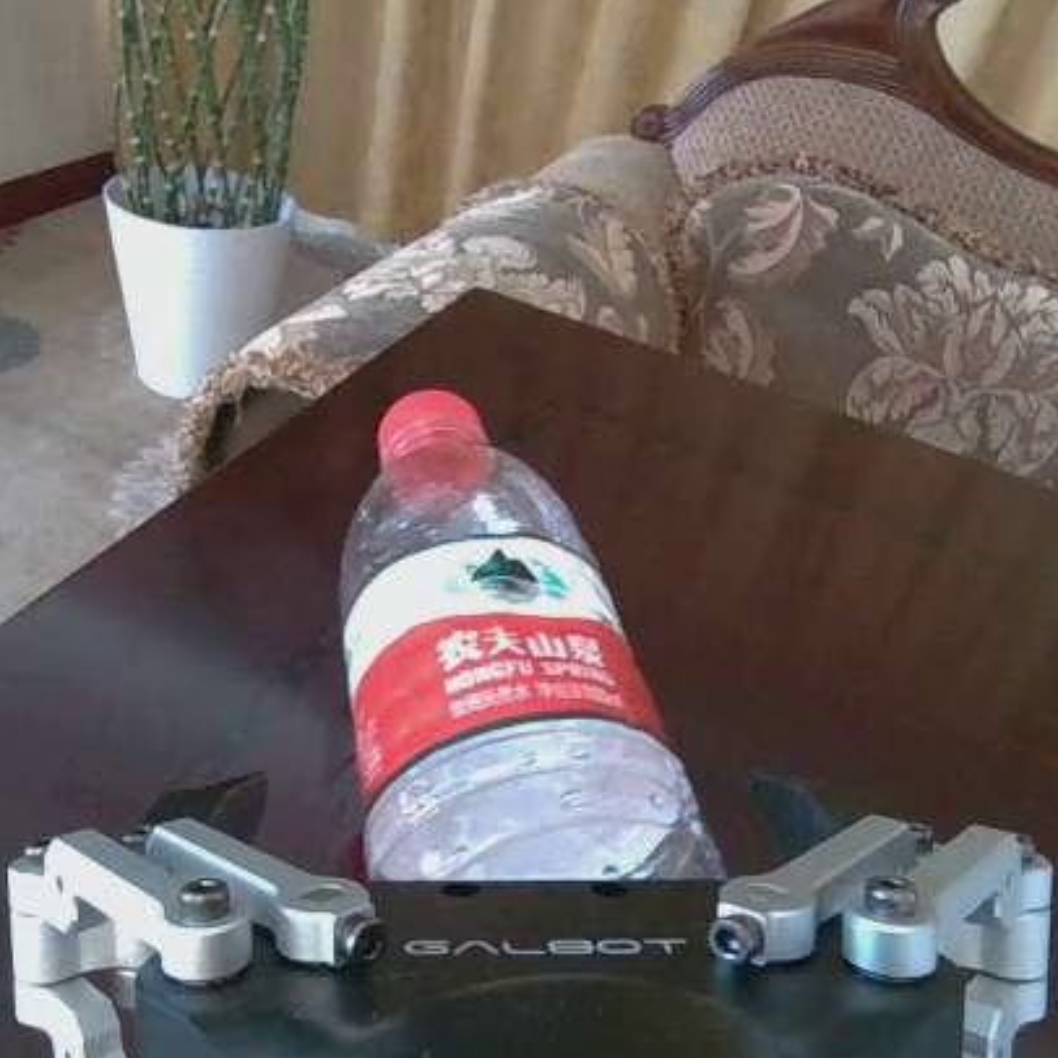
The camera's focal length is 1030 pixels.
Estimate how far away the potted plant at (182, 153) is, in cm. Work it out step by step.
Actual size: about 28.2 cm
Opposite edges: (117, 151), (286, 158)
Size in the image = sqrt((286 - 117)^2 + (158 - 151)^2) = 169 px
Depth = focal length * actual size / size in the image = 1030 * 28.2 / 169 = 171.9 cm
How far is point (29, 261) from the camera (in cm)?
223.7
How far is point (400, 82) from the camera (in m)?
2.17
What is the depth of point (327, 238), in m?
2.46
